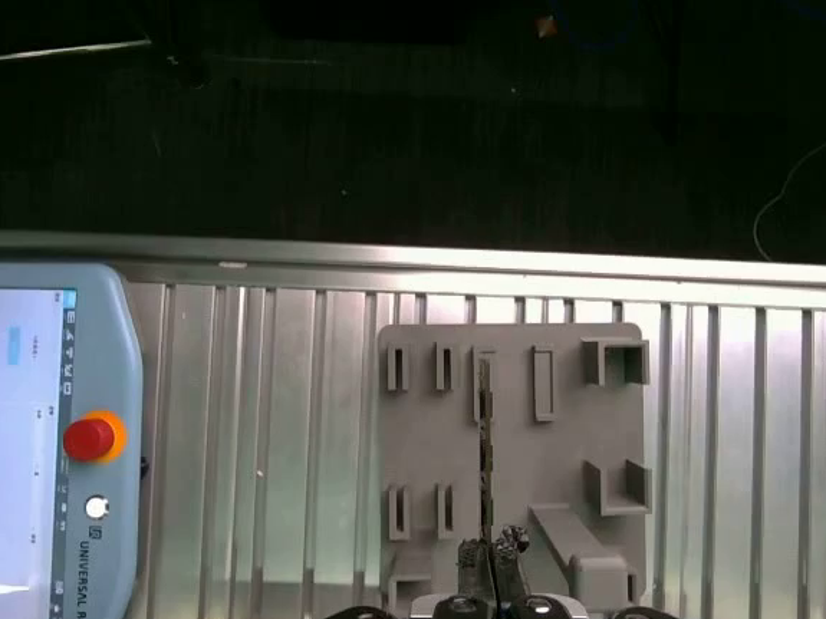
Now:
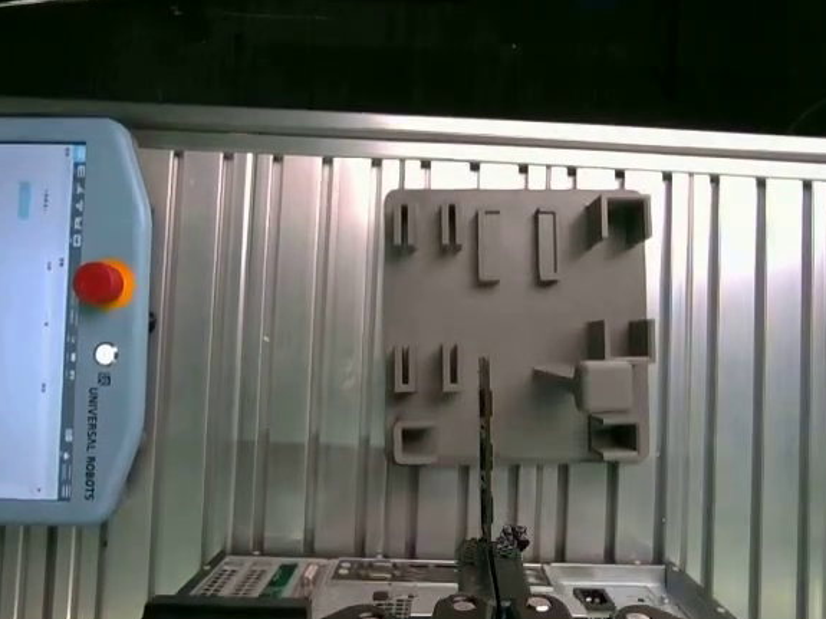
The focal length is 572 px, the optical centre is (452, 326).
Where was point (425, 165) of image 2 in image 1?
[420, 297]
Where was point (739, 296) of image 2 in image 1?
[737, 429]
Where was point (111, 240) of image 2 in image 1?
[101, 390]
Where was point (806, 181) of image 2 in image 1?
[806, 310]
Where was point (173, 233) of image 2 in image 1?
[165, 367]
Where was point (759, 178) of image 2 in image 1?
[758, 308]
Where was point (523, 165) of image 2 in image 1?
[519, 298]
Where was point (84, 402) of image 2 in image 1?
[74, 556]
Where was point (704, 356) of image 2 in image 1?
[702, 490]
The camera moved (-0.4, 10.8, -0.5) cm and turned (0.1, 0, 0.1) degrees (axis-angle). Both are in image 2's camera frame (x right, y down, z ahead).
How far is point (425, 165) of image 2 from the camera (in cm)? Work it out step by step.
Match in image 1: (420, 297)
Lens distortion: small
Corrected for the turn = (420, 297) rotated by (-0.1, 0, -0.1) degrees = (420, 298)
Parallax in y = 298 - 165 = 133 px
Pixels from centre = 298 - 326 = -28 px
Depth = (focal length * move down - pixels from centre * move ahead) / parallax = (572 * 10.8 - (-28) * (-0.5)) / 133 = (6177.6 - 14) / 133 = 6163.6 / 133 = 46.3 cm
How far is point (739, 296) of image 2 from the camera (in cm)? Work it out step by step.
Match in image 1: (737, 429)
Lens distortion: small
Corrected for the turn = (737, 429) rotated by (-0.1, 0, -0.1) degrees = (737, 430)
Parallax in y = 430 - 296 = 134 px
Pixels from centre = 430 - 326 = 104 px
Depth = (focal length * move down - pixels from centre * move ahead) / parallax = (572 * 10.8 - 104 * (-0.5)) / 134 = (6177.6 - (-52)) / 134 = 6229.6 / 134 = 46.5 cm
